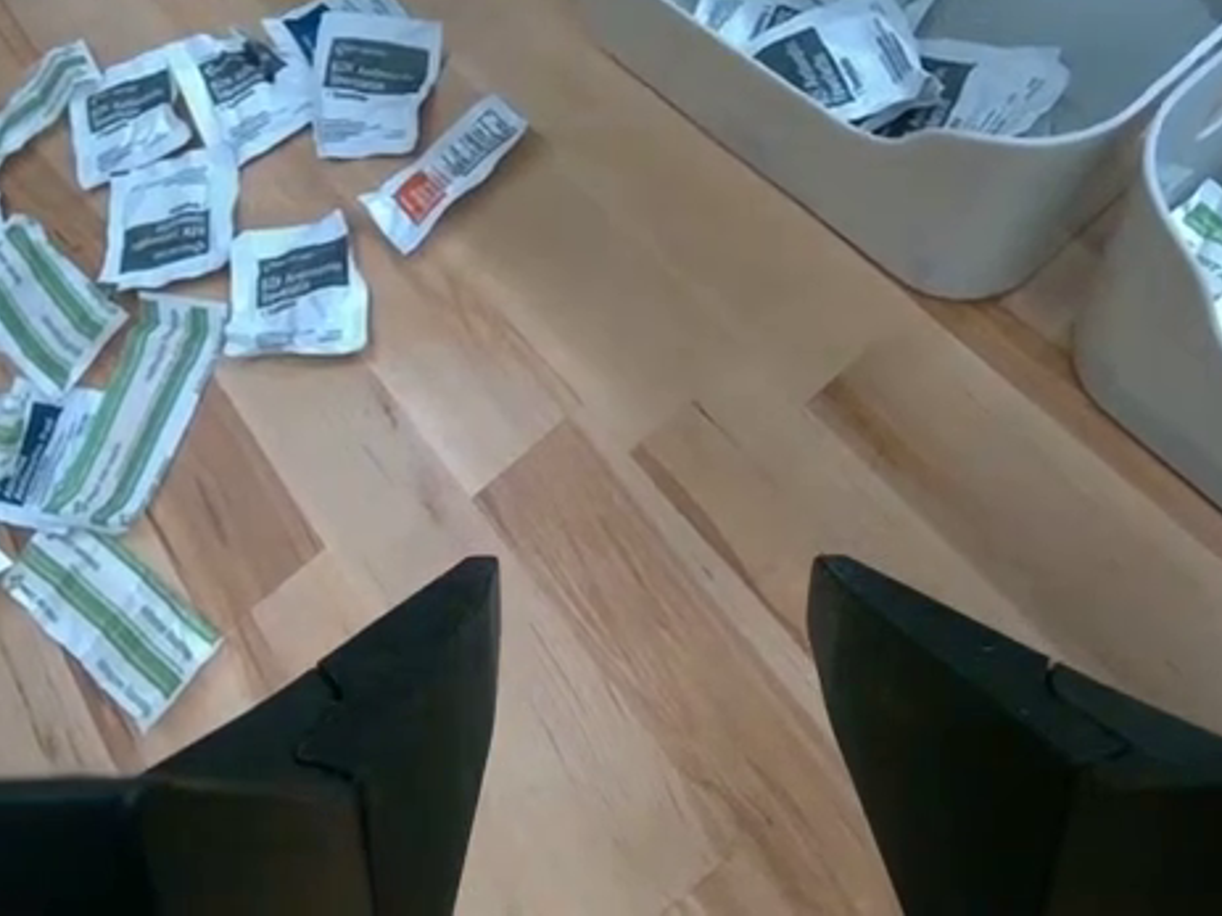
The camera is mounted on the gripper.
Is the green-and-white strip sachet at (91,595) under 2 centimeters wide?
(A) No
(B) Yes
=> A
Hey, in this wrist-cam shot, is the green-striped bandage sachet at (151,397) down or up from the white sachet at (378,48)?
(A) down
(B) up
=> A
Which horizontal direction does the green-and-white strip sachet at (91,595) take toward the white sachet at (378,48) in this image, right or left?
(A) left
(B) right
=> B
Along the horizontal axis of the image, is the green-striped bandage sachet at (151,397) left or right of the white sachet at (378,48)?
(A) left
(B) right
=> A
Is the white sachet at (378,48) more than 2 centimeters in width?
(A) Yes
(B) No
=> A
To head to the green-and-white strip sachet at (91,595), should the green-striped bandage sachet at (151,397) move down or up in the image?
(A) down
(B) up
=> A
